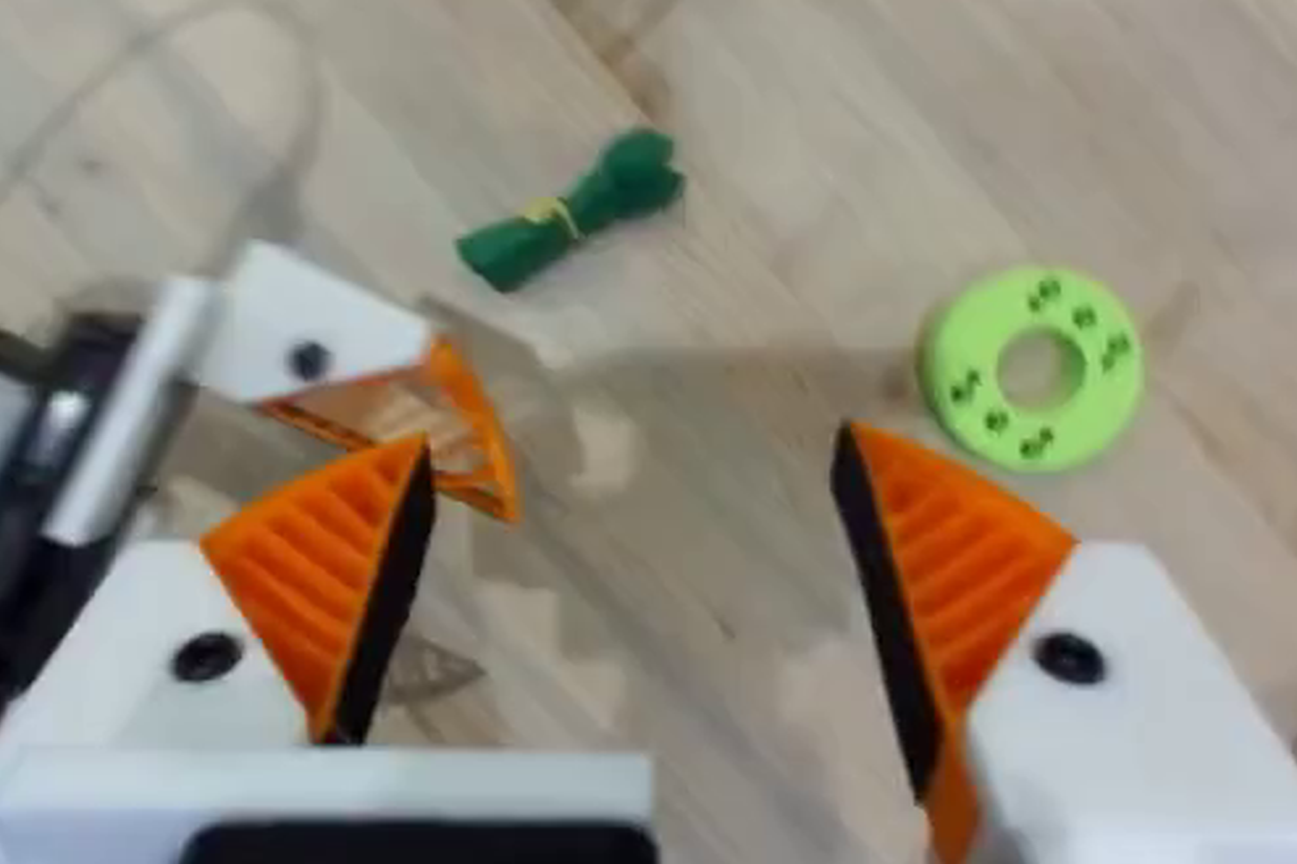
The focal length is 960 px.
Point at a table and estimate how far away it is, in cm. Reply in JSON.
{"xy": [859, 77], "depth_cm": 42.3}
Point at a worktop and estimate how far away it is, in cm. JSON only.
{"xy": [1230, 182], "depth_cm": 42.4}
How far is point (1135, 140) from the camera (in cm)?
42.4
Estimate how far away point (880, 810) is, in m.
0.433
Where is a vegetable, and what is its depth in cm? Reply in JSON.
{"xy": [573, 211], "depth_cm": 40.3}
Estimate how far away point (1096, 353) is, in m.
0.405
